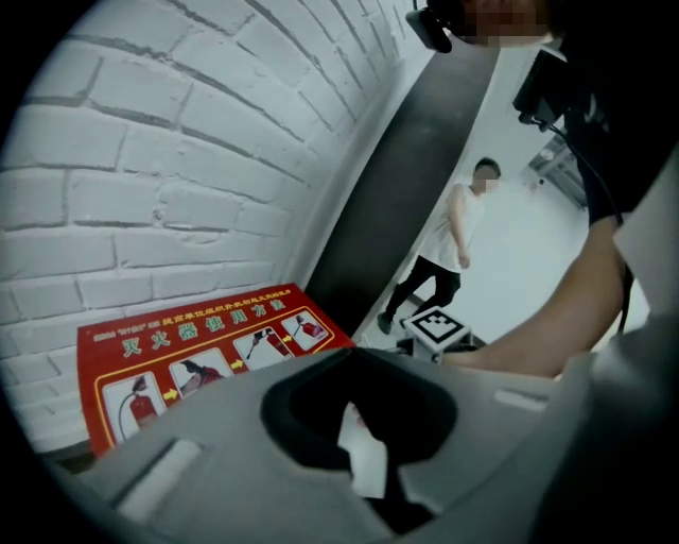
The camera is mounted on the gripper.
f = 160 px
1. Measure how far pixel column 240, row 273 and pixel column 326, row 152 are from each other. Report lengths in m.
about 0.294m
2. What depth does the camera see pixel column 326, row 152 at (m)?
about 0.277m
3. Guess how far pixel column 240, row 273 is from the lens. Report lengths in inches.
about 11.2in
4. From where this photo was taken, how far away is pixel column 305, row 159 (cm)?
about 25.4cm
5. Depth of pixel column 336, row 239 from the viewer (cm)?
about 41.9cm
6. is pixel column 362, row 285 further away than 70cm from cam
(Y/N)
N
